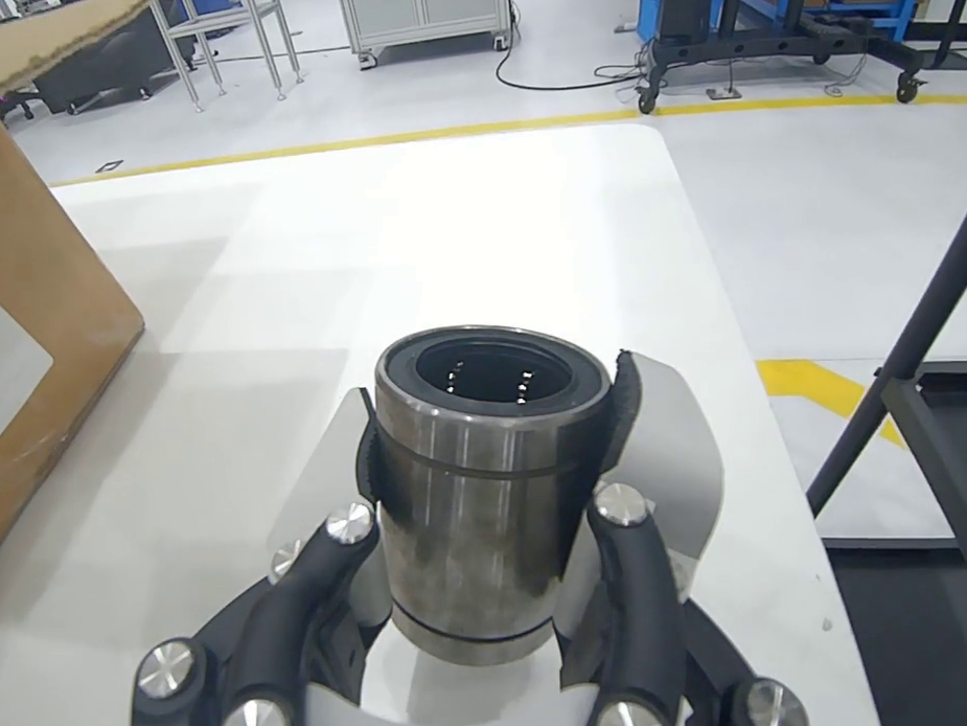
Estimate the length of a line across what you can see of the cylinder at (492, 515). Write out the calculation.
Actual size ≈ 7.9 cm
Edge pixels: (492, 329), (492, 663)
Size in the image = 663 − 329 = 334 px
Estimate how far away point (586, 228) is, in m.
0.307
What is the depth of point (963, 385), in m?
0.422
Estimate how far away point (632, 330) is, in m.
0.246
